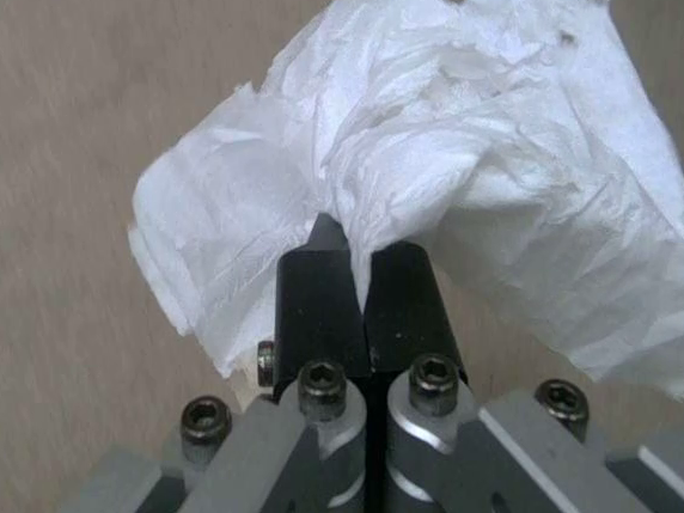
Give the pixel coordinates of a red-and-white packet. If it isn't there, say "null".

null

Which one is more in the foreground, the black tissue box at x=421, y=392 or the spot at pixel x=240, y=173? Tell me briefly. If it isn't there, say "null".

null

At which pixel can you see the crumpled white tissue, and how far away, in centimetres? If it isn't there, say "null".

x=457, y=185, 13.4 cm

